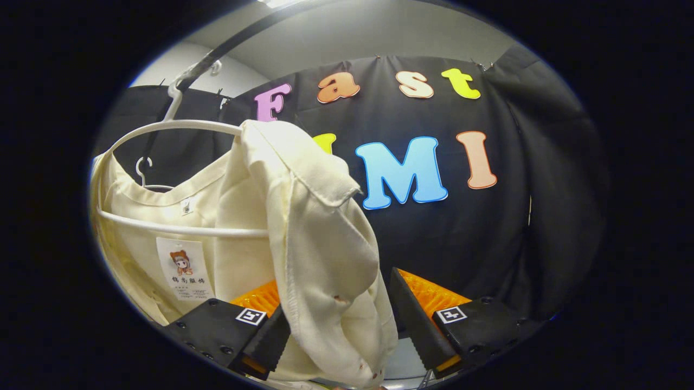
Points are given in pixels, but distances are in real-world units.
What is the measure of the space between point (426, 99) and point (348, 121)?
392 mm

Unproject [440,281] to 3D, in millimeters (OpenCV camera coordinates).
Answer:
(447, 451, 658)

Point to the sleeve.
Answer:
(326, 271)

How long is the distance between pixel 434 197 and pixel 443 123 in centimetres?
38.2

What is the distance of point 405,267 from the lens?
66.9cm

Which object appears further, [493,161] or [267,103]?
[267,103]

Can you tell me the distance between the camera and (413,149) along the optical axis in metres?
0.635

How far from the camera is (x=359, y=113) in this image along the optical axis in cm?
67.4

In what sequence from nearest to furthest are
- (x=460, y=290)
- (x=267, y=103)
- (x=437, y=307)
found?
(x=437, y=307) < (x=460, y=290) < (x=267, y=103)

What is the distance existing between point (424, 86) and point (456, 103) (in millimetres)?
185

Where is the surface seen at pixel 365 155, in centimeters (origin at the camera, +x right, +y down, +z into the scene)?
(7.0, -20.2, 67.4)

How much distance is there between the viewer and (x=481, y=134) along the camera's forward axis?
1.875 feet

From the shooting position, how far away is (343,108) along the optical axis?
2.252 feet

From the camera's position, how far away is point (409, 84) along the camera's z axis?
2.037ft

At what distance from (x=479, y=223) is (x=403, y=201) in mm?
394

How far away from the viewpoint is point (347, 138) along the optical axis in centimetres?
68.7

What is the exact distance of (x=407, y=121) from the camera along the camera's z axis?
2.087ft

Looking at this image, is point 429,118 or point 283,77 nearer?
point 429,118
